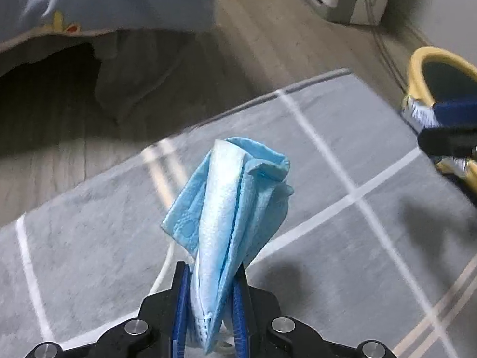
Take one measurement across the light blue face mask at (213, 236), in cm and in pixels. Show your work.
Actual size: about 3.8 cm
Opposite edges: (169, 211), (253, 258)
Apparent size = sqrt((253 - 169)^2 + (258 - 211)^2) = 96 px
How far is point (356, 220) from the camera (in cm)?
20.5
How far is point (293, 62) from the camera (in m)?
0.64
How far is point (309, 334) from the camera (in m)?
0.07
